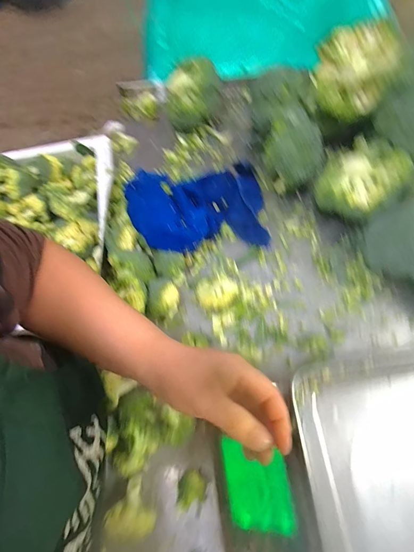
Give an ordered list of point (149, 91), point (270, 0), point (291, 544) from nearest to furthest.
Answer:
point (291, 544), point (149, 91), point (270, 0)

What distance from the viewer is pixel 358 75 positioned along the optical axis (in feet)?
1.545

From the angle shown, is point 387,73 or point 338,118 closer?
point 387,73

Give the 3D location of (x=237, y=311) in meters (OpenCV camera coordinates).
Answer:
(0.047, 0.056, 0.480)

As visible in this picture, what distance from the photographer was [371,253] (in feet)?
1.554

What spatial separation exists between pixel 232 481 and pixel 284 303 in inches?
10.05

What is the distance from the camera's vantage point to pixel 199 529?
15.13 inches

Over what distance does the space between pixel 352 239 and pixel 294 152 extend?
6.99 inches

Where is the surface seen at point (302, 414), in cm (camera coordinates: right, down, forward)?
(9.4, 13.6, 30.4)

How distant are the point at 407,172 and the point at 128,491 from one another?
579 millimetres

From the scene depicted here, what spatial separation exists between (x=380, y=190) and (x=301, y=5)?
768 millimetres

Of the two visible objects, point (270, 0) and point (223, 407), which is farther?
point (270, 0)

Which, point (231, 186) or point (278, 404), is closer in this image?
point (278, 404)

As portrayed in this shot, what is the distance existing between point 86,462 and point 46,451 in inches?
3.18

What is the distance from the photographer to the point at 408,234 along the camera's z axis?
429 millimetres

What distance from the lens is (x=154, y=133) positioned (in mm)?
697

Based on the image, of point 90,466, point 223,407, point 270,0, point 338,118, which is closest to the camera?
point 223,407

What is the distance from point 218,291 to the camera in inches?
18.07

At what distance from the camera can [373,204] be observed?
478 millimetres

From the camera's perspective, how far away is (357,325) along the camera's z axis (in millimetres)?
477

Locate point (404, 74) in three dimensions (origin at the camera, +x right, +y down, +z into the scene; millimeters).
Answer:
(286, -293, 448)

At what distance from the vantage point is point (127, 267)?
46.8 cm

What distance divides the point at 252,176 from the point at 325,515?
0.477 metres
